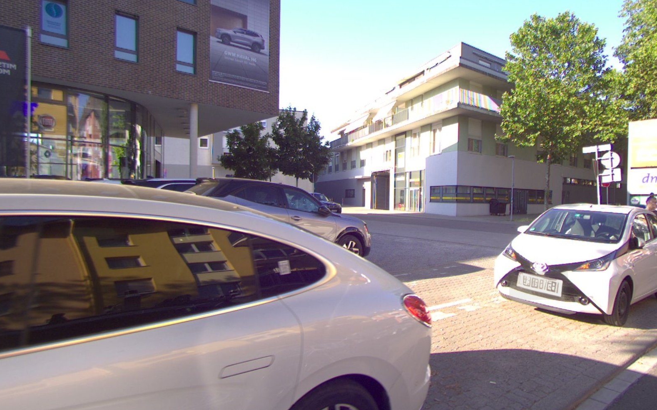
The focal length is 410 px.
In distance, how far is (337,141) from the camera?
58.6 meters

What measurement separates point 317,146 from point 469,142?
14.4 metres

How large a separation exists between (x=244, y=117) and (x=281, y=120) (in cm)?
376

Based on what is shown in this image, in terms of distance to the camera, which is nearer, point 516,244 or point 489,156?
point 516,244

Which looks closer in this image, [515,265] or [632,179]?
[515,265]

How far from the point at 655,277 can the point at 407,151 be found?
1423 inches

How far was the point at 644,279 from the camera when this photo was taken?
17.6ft

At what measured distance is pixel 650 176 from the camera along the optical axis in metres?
22.7

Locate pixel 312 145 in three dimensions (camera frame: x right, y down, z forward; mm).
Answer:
(-990, -3657, 26351)

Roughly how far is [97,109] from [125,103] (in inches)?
53.8

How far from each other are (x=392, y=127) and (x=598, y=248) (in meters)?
36.6

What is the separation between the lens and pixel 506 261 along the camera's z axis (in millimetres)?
5698

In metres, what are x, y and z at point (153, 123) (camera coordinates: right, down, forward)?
(-11.15, -4.99, 27.00)

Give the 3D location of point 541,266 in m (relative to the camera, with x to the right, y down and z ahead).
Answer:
(2.73, 0.76, 5.15)

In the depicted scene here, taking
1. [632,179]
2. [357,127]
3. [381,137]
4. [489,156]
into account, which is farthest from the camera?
[357,127]

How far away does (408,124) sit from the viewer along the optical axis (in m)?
38.7

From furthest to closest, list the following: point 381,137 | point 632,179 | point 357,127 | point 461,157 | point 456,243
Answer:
1. point 357,127
2. point 381,137
3. point 461,157
4. point 632,179
5. point 456,243

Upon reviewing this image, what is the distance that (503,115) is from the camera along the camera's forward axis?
3358cm

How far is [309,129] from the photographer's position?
88.2ft

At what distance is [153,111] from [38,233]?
78.1 ft

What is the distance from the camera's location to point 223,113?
23060mm

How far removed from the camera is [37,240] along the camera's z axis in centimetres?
135

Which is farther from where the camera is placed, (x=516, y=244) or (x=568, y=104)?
(x=568, y=104)
